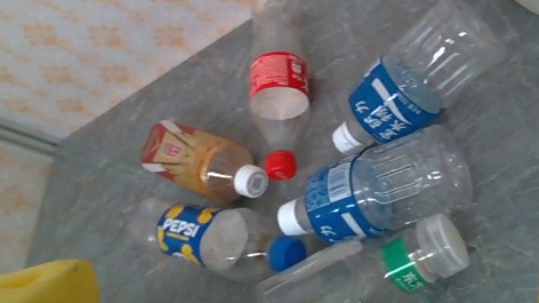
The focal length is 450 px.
From the viewpoint of someone looking back toward the camera, is the blue lemon-label bottle seen at (236, 244) left of the blue-labelled plastic bottle seen at (417, 80)?
no
To crop this photo so the blue lemon-label bottle seen at (236, 244) stays in but the blue-labelled plastic bottle seen at (417, 80) is cut off, which side should I trim from, right or left?
right
